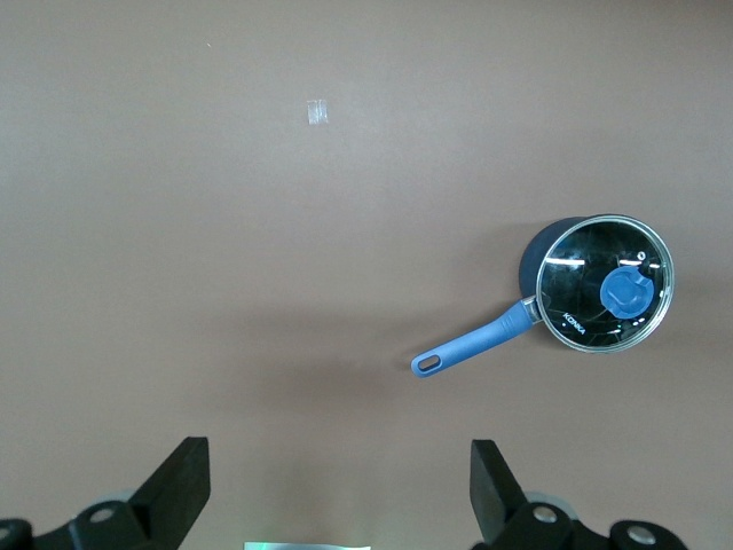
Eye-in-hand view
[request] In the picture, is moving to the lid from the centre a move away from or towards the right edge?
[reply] towards
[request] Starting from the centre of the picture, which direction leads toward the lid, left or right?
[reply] right
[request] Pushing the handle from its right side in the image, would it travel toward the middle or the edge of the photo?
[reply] the middle
